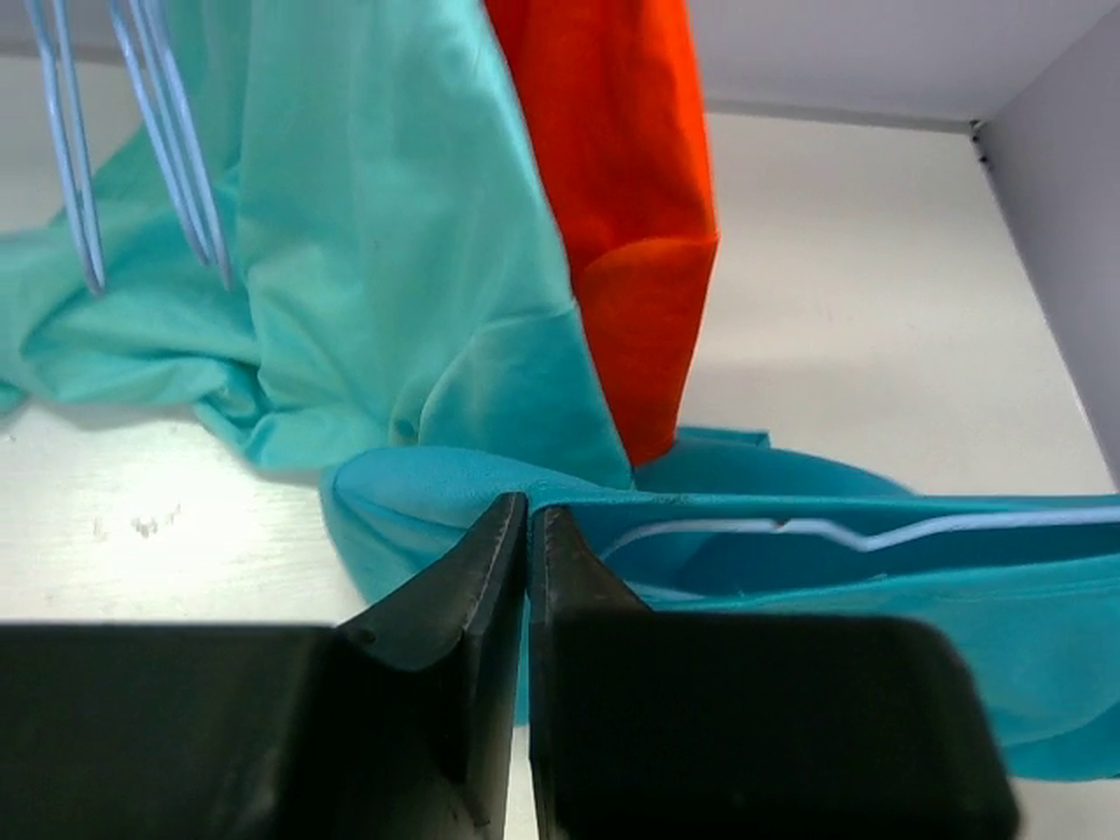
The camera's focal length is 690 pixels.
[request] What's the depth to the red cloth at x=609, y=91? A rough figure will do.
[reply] 268mm.
